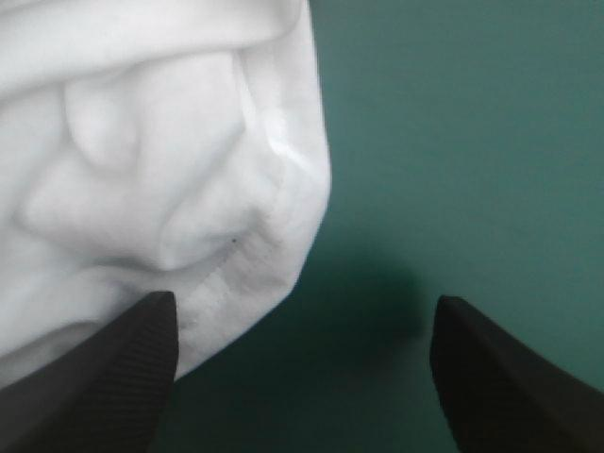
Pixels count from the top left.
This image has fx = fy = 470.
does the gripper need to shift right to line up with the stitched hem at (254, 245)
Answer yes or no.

No

